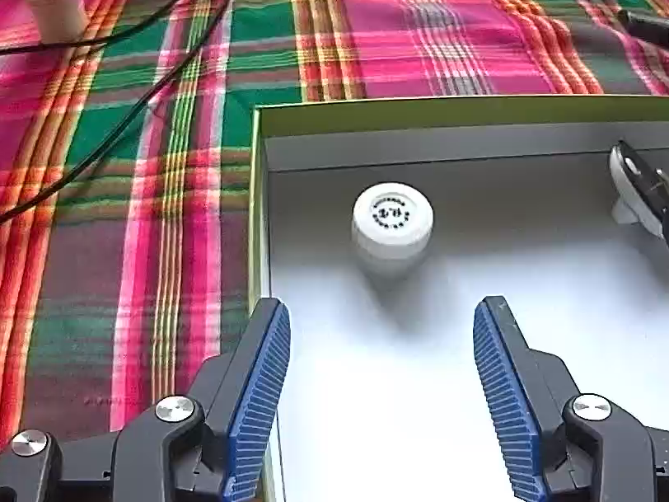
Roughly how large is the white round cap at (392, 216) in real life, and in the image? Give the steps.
Real size ≈ 3.1 cm
Opposite edges: (392, 182), (392, 274)
Size in the image = 274 − 182 = 92 px
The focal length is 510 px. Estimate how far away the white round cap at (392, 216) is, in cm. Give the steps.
Distance = focal length × real size ÷ size in the image = 510 × 3.1 ÷ 92 = 17.2 cm
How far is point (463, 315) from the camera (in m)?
0.166
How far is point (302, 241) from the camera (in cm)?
17.9
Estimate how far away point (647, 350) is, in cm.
15.9
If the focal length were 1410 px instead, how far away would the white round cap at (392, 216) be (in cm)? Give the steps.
Distance = focal length × real size ÷ size in the image = 1410 × 3.1 ÷ 92 = 47.5 cm
